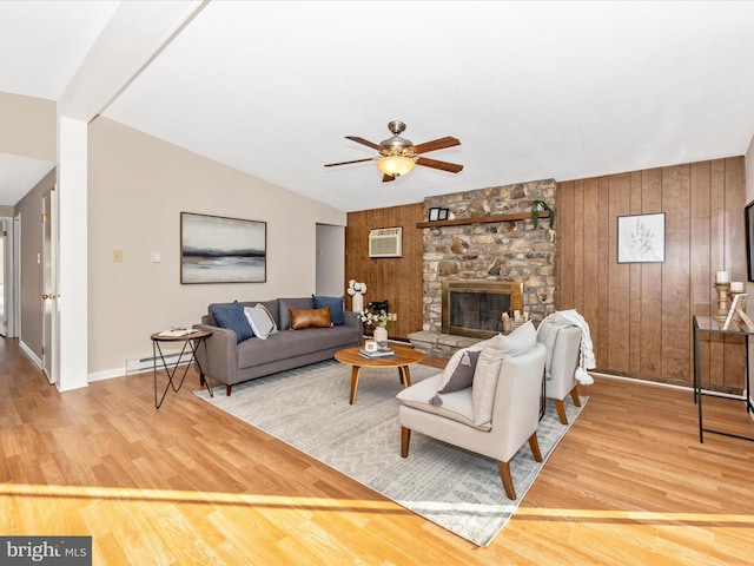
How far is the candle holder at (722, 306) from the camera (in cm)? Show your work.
Endpoints: (722, 283), (722, 324)
Real size ≈ 32.6 cm
Apparent size = 324 - 283 = 41 px
Focal length ≈ 380 px
Distance from the camera = focal length * real size / apparent size = 380 * 32.6 / 41 = 302.1 cm
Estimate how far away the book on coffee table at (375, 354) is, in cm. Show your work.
Endpoints: (359, 353), (395, 354)
Real size ≈ 35.4 cm
Apparent size = sqrt((395 - 359)^2 + (354 - 353)^2) = 36 px
Distance from the camera = focal length * real size / apparent size = 380 * 35.4 / 36 = 373.7 cm
